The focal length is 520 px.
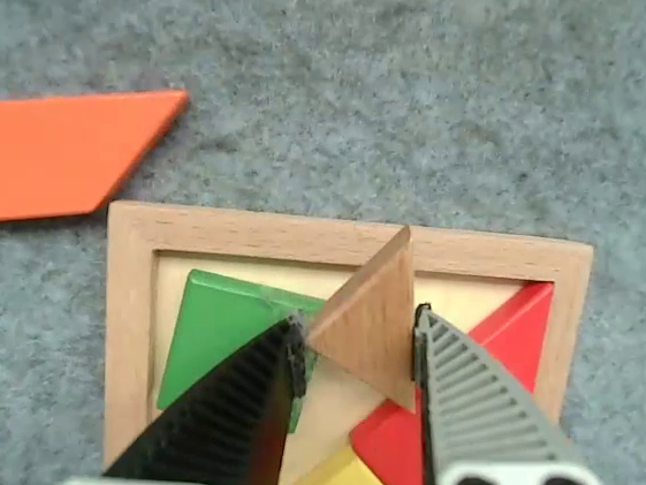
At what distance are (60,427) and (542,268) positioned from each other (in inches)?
5.19

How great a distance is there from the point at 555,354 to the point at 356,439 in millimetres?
58

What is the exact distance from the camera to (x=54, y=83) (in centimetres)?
12.2

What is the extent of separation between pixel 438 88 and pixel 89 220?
3.64 inches

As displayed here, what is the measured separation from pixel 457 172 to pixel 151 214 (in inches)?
3.05

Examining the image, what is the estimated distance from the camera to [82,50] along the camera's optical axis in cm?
12.2

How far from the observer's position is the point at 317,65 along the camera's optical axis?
0.128m

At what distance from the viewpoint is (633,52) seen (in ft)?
0.446

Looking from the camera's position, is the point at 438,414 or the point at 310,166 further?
the point at 310,166

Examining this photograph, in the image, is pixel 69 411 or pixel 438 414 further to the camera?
pixel 69 411

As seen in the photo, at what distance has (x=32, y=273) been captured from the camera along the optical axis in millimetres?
129

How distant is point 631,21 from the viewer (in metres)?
0.135

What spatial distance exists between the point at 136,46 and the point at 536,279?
4.47 inches

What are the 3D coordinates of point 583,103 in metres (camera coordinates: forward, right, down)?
(0.137, 0.069, -0.037)

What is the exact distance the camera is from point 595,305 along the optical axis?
14.7 centimetres

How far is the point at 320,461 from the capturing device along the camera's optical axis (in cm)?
14.1

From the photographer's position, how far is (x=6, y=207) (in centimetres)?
11.8

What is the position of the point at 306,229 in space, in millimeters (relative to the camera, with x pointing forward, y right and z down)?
(127, -4, -3)

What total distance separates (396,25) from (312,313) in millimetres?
73

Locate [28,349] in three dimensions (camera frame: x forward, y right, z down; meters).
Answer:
(0.133, -0.074, 0.027)
